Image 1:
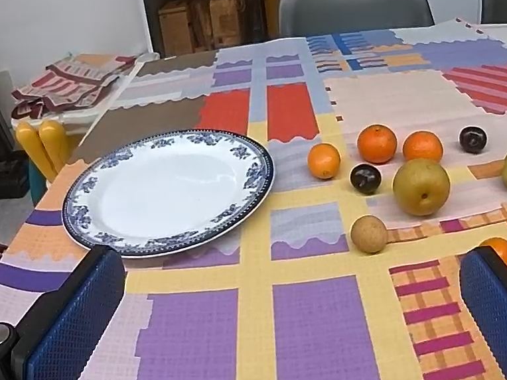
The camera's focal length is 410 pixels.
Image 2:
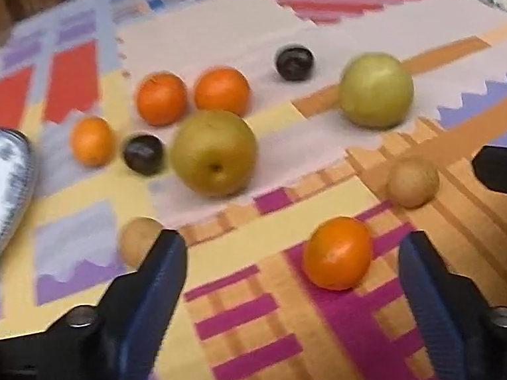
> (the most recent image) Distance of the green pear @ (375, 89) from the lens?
about 9.5 inches
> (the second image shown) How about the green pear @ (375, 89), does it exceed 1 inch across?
yes
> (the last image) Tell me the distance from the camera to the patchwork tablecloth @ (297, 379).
about 5.7 inches
